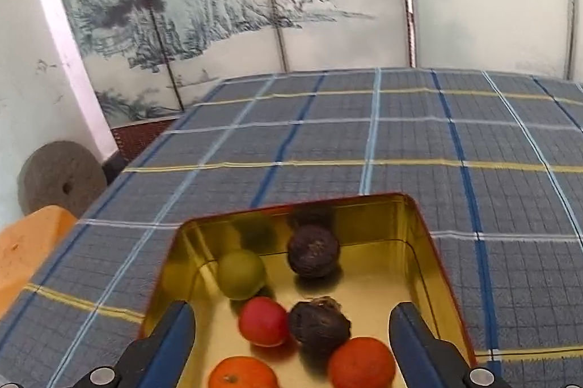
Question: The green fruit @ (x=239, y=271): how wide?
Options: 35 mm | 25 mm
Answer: 35 mm

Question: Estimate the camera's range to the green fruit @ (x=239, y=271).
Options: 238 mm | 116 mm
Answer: 238 mm

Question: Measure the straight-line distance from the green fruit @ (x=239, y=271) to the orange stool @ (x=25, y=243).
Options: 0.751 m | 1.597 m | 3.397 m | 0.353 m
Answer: 0.751 m

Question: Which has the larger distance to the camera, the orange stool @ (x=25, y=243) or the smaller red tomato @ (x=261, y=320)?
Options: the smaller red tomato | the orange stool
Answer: the orange stool

